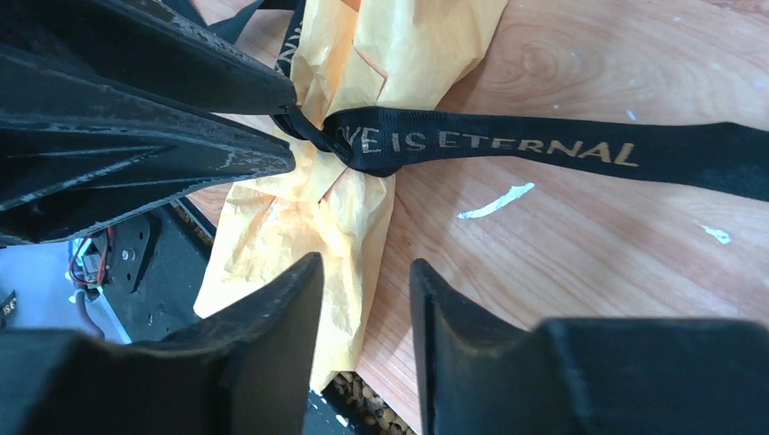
Query: Measure how far the black strap at (711, 156) is from the gripper's fingertips. Tell me briefly.
Result: That's about 11.5 cm.
Query: am I lined up on the paper at (385, 52) to within 2.9 cm
Result: no
Query: How far ahead of the fingertips is the paper at (385, 52), measured along the gripper's pointing direction? Tell me briefly.
Result: It's 3.4 cm.
